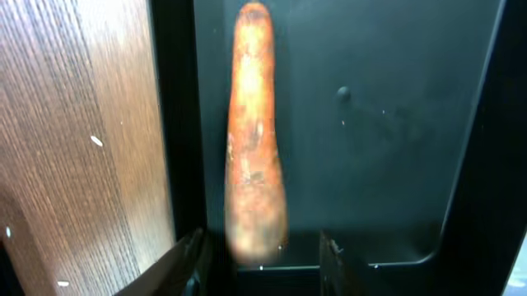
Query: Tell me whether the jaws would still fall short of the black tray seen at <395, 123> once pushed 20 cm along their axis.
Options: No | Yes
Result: No
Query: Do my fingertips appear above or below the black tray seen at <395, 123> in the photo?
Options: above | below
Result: below
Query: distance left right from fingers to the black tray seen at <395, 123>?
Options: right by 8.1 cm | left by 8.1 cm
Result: right by 8.1 cm
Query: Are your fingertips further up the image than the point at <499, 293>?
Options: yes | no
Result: yes
